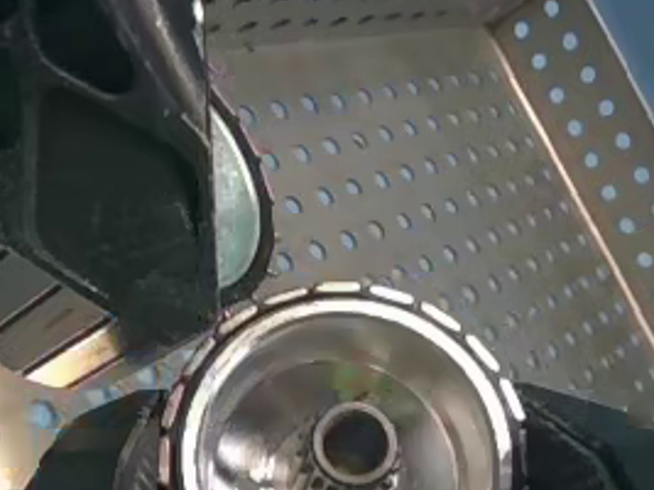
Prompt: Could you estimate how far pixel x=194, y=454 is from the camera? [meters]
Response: About 0.091 m.

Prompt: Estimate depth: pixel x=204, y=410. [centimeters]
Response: About 9.2 cm.

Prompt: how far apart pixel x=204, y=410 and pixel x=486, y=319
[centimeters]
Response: About 25.9 cm.

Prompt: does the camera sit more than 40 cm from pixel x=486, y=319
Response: Nope.

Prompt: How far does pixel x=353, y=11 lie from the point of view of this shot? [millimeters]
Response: About 328 mm.

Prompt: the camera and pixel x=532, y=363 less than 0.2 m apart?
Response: Nope.

